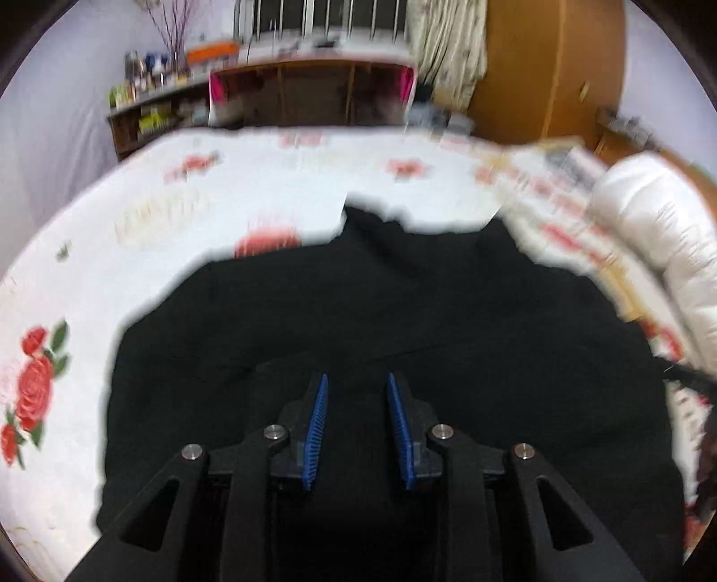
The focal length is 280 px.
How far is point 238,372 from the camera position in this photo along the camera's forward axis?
148mm

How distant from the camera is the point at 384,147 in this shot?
0.652 metres

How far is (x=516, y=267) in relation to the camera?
9.09 inches

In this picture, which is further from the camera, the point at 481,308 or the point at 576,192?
the point at 576,192

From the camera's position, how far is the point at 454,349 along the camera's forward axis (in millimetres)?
174

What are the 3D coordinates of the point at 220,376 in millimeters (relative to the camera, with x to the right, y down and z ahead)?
(-78, 40, 144)

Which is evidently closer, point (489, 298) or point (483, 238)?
point (489, 298)

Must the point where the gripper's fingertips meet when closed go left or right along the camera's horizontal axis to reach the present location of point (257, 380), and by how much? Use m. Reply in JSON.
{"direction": "left", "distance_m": 0.055}

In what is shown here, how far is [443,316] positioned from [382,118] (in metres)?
1.344

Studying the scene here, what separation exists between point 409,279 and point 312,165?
0.414 metres

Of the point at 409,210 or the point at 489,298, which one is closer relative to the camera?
the point at 489,298

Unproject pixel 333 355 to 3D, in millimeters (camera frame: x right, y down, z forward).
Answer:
(-12, 28, 161)

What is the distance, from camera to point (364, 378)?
14.9 cm

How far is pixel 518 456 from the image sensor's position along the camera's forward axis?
0.062 m

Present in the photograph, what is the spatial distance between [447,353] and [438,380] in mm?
23

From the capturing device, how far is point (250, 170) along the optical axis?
47.9 cm

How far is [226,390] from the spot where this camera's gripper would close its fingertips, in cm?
7.3

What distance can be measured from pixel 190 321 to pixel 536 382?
238mm

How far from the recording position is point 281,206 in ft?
1.231

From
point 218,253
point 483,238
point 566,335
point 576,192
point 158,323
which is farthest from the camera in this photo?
point 576,192

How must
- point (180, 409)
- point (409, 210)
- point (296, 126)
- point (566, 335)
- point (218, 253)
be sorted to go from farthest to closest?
point (296, 126)
point (409, 210)
point (218, 253)
point (566, 335)
point (180, 409)

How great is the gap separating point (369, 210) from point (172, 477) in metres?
0.262

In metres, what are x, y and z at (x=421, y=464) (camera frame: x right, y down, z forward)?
(0.019, 0.044, 0.066)

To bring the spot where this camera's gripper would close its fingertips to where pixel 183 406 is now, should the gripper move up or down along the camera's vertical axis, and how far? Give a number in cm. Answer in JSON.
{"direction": "down", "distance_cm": 2.1}

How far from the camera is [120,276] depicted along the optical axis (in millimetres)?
248

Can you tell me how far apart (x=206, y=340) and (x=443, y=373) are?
0.150m

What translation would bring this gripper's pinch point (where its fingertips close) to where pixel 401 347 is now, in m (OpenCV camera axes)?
(0.030, -0.010, 0.040)
